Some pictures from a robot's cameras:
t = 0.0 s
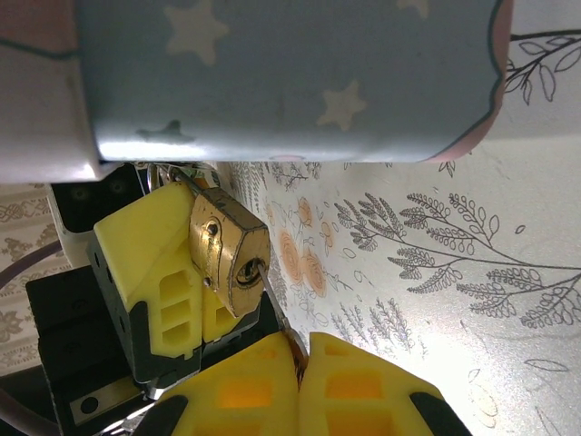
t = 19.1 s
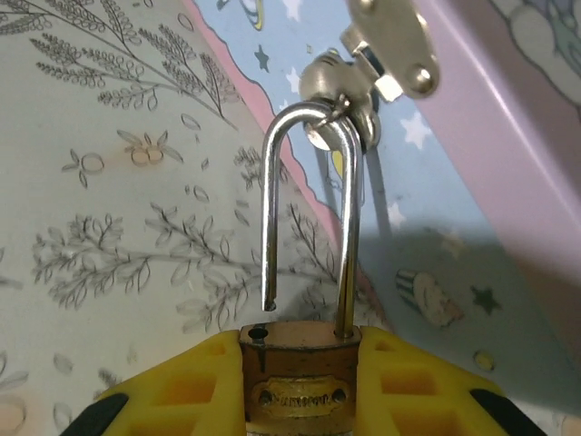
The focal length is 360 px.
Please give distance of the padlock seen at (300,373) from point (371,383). The segment joining the padlock seen at (300,373) and point (371,383) has a length of 1.8 cm.
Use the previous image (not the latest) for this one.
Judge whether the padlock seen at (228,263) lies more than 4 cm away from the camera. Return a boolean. true
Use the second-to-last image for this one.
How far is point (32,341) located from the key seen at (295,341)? The distance of point (32,341) from the key seen at (295,341) is about 85.7 cm.
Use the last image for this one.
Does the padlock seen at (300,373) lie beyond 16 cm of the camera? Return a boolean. false
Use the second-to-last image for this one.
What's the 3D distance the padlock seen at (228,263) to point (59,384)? In the real scene, the padlock seen at (228,263) and point (59,384) are separated by 9.4 cm, point to point.
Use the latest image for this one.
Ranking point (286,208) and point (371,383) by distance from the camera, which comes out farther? From the camera's viewpoint, the farther of point (286,208) and point (371,383) is point (286,208).
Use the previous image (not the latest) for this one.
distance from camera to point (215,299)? The camera's distance to point (215,299) comes out to 12.7 cm.
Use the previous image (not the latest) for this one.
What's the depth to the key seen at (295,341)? The camera is separated from the key seen at (295,341) by 8.4 cm.
